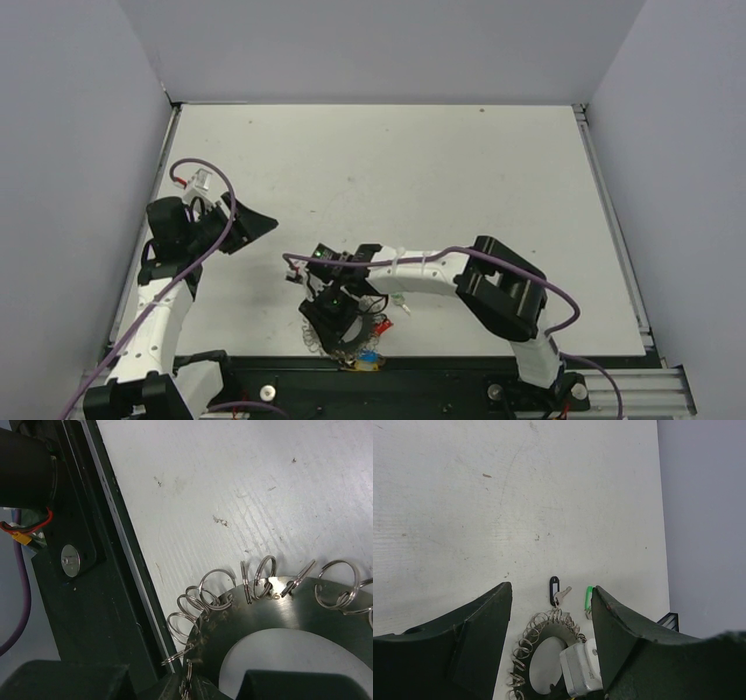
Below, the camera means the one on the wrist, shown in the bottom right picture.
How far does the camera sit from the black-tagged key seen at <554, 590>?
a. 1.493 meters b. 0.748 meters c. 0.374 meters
c
